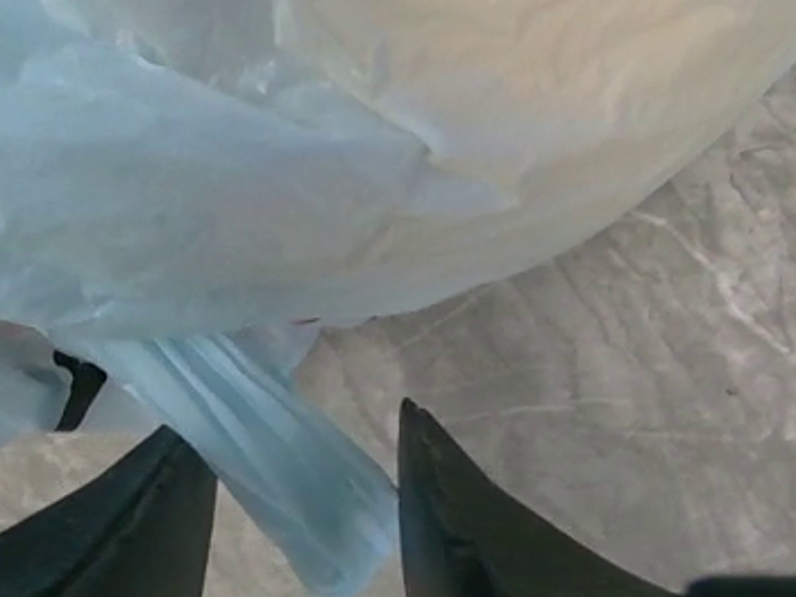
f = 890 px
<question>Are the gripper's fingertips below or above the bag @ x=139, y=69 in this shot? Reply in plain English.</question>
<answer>In the shot, the gripper's fingertips are below the bag @ x=139, y=69.</answer>
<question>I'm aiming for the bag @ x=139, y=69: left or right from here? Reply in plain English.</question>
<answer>The lateral correction needed for the bag @ x=139, y=69 is to the left.</answer>
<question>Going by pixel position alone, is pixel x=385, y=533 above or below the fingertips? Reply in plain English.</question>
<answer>Pixel x=385, y=533 appears below the fingertips in the image.</answer>
